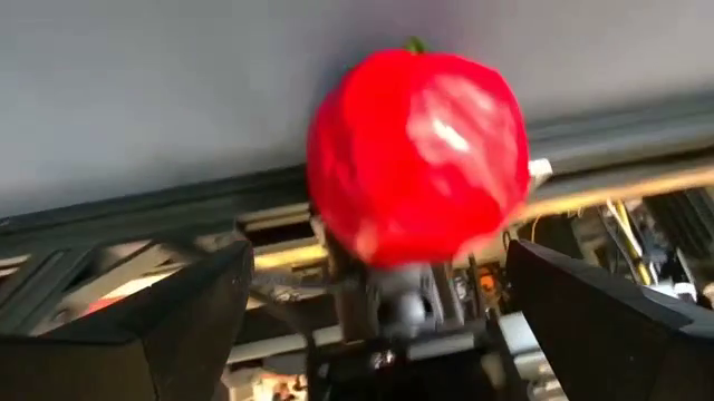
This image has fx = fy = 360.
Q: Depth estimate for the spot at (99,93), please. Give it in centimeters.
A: 13.0 centimetres
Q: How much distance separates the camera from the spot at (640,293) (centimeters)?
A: 7.1 centimetres
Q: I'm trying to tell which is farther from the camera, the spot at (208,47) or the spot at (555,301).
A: the spot at (208,47)
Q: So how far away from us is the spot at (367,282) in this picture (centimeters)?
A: 16.5 centimetres
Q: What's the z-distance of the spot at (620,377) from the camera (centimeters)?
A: 6.8 centimetres
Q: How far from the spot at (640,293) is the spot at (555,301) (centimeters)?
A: 1.8 centimetres
